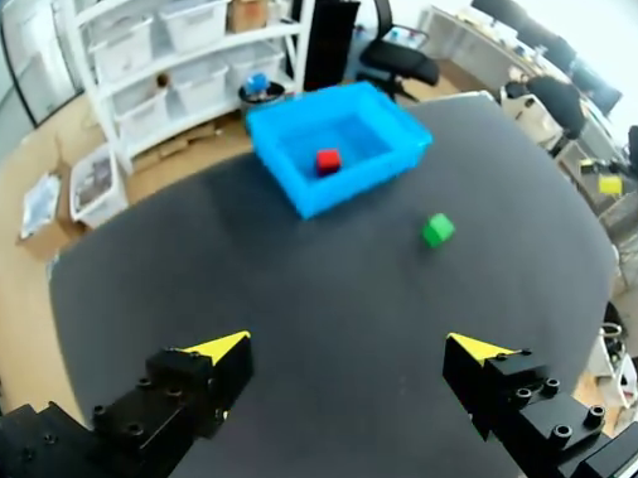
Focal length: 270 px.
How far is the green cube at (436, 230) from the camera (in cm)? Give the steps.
Real span ≈ 4.5 cm
Endpoints: (426, 242), (448, 219)
Span in pixels = √((448 - 426)² + (242 - 219)²) = 32 px
Distance from the camera = focal length × real span / span in pixels = 270 × 4.5 / 32 = 38.0 cm
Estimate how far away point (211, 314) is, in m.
0.27
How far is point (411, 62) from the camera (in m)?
1.31
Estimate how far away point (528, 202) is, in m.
0.48
